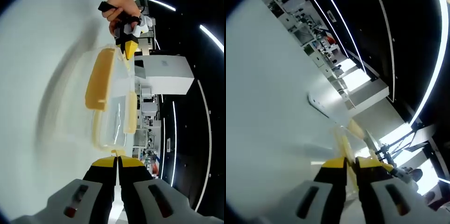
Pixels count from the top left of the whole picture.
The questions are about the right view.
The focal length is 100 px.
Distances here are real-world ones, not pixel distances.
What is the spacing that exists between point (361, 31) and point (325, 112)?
4433 millimetres

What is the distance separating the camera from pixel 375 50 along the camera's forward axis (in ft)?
10.881

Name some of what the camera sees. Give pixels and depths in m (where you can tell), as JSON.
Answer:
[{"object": "white table", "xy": [259, 107]}, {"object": "box", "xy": [346, 148]}, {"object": "metal stand", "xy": [395, 149], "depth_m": 0.887}]

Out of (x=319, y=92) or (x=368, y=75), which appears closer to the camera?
(x=319, y=92)

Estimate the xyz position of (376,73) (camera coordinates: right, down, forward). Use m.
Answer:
(2.085, -2.150, 4.857)

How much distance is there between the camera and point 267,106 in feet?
0.472

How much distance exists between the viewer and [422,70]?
5.579 feet

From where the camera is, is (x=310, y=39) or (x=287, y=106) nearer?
(x=287, y=106)

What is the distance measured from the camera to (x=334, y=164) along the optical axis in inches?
3.68

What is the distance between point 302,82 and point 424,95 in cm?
286.8

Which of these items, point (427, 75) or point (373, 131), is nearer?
point (427, 75)

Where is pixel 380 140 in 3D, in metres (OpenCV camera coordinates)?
(2.260, 1.557, 4.772)

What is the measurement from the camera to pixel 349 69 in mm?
6120

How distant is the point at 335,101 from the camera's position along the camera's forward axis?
2.443 ft

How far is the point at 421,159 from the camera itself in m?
3.183

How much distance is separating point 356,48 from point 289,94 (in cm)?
574.8

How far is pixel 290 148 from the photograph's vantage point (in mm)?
146

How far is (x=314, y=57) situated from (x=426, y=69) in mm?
2803
